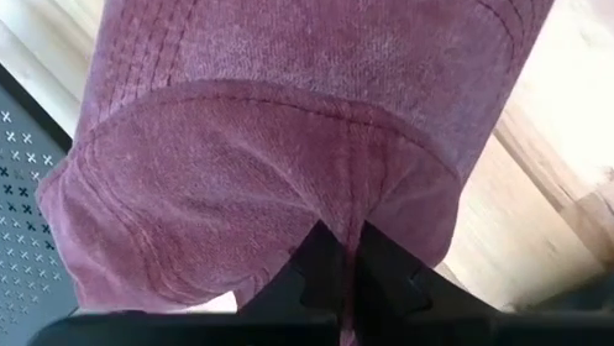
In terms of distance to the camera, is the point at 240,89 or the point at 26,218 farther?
the point at 26,218

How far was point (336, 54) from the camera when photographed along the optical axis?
0.363 feet

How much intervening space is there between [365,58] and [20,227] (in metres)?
0.247

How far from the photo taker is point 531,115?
27.9 centimetres

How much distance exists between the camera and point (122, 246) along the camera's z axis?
13.0 cm

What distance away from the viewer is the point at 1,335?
292 millimetres

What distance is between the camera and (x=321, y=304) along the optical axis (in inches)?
2.41

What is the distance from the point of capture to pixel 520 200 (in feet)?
0.986

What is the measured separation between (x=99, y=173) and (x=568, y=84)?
28.7 cm

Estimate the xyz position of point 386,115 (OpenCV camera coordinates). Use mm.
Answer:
(23, -16, 114)

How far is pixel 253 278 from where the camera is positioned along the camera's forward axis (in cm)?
12.1

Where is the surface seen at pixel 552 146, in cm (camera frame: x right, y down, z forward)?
(17.5, -1.9, 28.2)

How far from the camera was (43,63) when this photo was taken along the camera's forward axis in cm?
36.7

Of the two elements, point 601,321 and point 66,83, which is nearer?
point 601,321

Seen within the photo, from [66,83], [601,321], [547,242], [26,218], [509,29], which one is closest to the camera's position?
[601,321]

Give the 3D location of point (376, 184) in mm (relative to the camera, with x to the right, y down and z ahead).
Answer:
(18, 3, 102)

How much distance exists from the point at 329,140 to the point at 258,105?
0.022m

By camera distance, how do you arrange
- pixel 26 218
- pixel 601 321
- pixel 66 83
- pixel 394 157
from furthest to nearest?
pixel 66 83 → pixel 26 218 → pixel 394 157 → pixel 601 321

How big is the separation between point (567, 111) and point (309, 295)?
11.11 inches

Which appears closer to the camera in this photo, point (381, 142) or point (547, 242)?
point (381, 142)

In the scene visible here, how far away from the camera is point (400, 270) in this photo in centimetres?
7.2

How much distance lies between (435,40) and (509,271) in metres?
0.266
